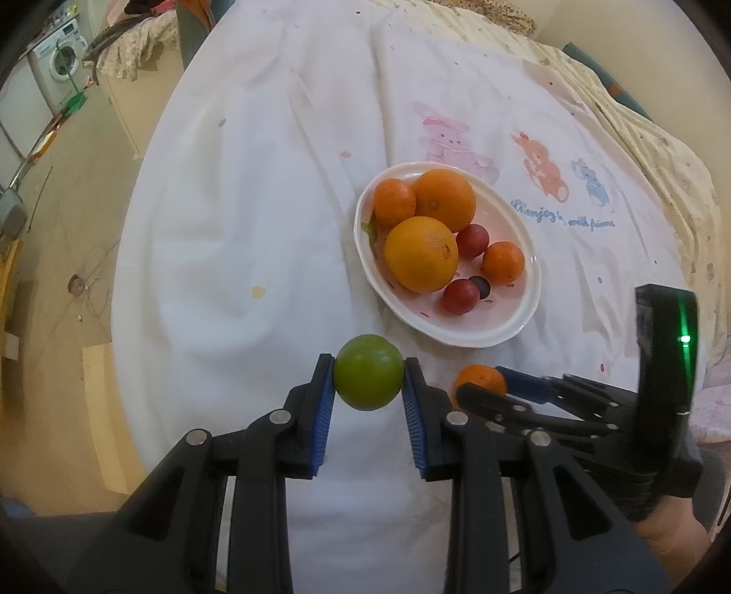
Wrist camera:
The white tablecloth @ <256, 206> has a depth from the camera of 21.6 centimeters.
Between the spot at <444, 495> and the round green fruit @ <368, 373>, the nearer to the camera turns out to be the round green fruit @ <368, 373>.
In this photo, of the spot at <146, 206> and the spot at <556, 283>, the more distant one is the spot at <556, 283>.
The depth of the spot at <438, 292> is 24.8 centimeters.
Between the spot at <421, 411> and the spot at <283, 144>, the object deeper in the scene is the spot at <283, 144>.
